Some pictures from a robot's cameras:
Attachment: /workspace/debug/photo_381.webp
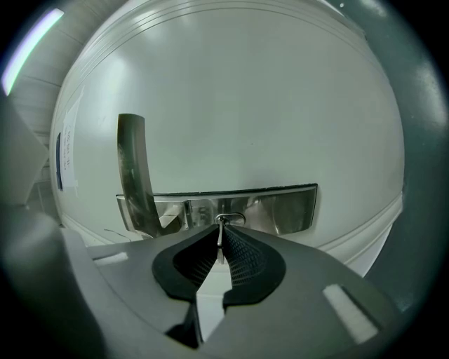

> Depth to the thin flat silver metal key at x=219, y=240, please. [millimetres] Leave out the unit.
102
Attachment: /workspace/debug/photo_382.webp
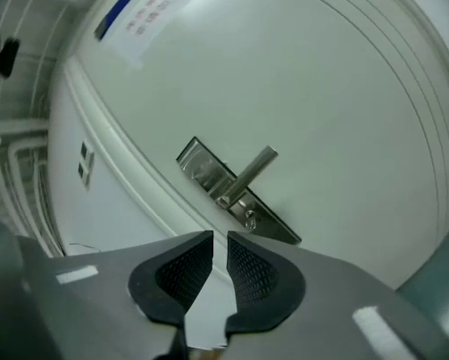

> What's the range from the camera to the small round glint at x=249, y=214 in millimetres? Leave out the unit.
266
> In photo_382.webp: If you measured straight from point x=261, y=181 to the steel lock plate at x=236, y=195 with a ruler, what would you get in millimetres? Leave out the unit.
52
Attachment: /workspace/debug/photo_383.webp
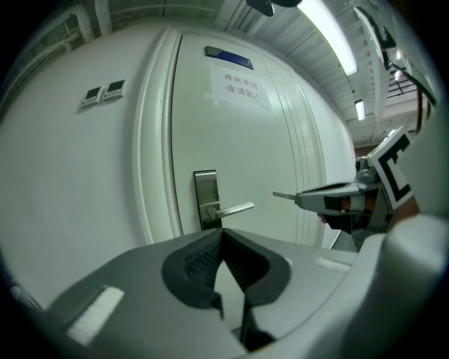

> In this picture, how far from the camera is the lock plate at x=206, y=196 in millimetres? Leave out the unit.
303
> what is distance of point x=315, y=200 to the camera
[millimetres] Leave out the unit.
121
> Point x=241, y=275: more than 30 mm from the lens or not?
Yes.
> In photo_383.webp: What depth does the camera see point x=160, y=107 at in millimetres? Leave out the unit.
259
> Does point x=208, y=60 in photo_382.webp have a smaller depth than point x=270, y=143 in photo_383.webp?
Yes.
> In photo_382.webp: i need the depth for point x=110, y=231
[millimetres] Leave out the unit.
456
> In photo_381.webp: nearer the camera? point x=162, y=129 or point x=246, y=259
point x=246, y=259
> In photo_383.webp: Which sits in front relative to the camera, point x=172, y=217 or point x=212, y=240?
point x=212, y=240
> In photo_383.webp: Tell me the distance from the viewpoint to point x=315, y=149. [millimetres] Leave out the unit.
581
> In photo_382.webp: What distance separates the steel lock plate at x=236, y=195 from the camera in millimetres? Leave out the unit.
240
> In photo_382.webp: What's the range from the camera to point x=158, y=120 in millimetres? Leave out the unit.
256
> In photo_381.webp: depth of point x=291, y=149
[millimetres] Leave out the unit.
111
